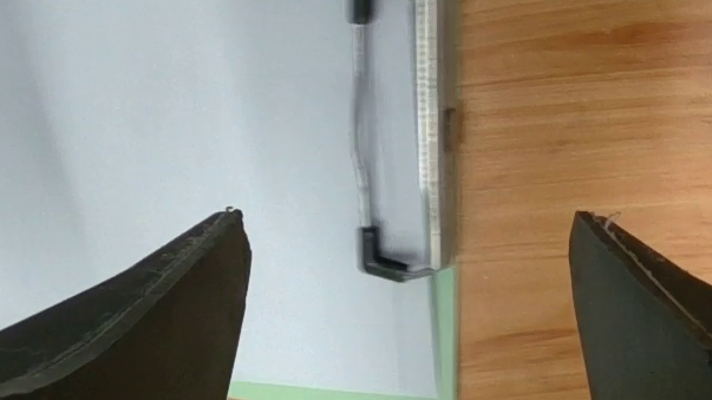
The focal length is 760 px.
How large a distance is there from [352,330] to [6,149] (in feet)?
0.45

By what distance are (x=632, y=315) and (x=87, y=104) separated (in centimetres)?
20.4

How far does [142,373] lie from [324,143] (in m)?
0.14

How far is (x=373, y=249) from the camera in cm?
24.3

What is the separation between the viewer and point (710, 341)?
0.08 m

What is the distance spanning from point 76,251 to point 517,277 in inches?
6.25

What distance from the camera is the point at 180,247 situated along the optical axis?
0.13 metres

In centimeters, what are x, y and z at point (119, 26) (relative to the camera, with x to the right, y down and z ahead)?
(-7.4, -5.5, 24.1)

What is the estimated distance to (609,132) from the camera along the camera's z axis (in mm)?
210

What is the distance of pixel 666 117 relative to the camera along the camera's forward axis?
20.3 centimetres

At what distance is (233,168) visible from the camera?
25.0cm

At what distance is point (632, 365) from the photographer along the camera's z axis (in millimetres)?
105

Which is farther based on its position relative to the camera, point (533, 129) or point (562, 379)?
point (562, 379)

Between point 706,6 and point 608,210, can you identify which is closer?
point 706,6

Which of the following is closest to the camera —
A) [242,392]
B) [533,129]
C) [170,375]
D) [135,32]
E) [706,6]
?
[170,375]

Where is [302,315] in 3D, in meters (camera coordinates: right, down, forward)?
(-0.017, 0.039, 0.265)

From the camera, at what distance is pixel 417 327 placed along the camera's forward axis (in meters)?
0.25

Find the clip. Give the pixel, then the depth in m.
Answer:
(416,118), 0.223 m
